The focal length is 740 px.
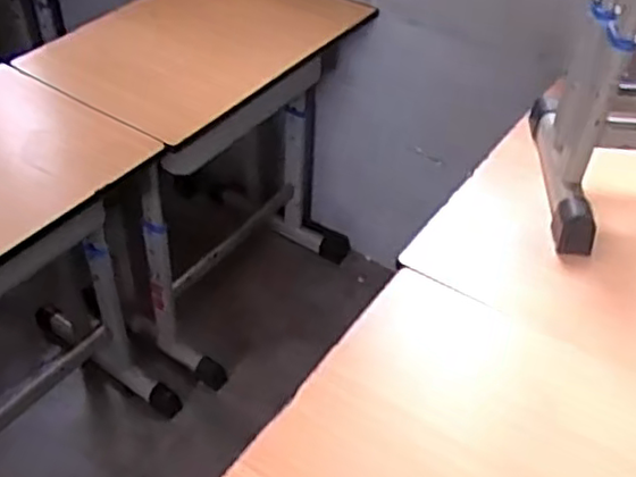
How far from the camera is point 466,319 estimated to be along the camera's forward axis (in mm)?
996

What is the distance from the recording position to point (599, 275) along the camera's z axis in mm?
1050

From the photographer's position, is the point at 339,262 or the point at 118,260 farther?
the point at 339,262

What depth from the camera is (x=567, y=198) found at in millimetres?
1106

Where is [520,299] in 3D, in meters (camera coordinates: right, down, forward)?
(0.272, 0.082, 1.025)

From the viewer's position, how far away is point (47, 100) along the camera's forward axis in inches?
52.44

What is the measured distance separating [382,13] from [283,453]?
41.88 inches

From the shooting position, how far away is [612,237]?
1087mm

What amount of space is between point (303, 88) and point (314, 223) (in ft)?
1.49

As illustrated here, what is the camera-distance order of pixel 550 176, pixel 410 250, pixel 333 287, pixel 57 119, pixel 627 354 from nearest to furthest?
pixel 627 354
pixel 410 250
pixel 550 176
pixel 57 119
pixel 333 287

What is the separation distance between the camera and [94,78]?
1425 millimetres

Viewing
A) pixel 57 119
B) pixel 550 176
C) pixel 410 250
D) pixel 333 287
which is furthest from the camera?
pixel 333 287

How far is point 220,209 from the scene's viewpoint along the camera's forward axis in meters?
2.02

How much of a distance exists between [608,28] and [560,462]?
21.99 inches

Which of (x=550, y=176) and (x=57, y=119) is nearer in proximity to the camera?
(x=550, y=176)

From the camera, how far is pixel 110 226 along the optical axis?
5.047 feet

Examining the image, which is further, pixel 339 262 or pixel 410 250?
pixel 339 262

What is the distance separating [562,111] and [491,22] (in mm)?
407

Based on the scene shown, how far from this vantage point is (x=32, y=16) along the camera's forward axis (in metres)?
2.14

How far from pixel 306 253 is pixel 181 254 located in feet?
1.10

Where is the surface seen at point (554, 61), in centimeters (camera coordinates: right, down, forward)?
(45.4, -34.1, 146.7)

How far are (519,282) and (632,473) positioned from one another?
291mm

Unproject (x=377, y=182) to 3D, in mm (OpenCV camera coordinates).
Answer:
(144, -138, 1831)
